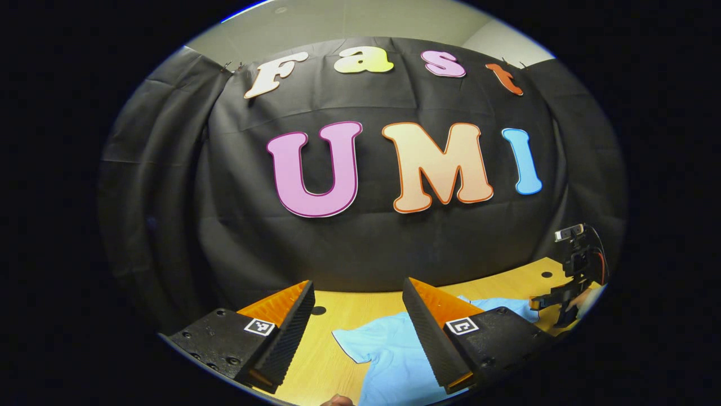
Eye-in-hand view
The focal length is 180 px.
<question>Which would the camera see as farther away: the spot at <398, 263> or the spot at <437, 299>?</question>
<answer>That's the spot at <398, 263>.</answer>
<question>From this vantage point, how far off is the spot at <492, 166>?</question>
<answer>Somewhere near 45.3 cm.</answer>
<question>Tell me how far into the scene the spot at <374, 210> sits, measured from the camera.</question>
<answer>I'd estimate 50.2 cm.</answer>
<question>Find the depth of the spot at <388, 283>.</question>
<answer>Roughly 53.1 cm from the viewpoint.</answer>
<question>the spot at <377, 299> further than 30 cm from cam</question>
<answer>Yes.</answer>
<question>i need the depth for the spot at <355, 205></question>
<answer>About 50.5 cm from the camera.</answer>
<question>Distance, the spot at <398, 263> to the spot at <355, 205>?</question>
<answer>Estimated: 23.8 cm.</answer>
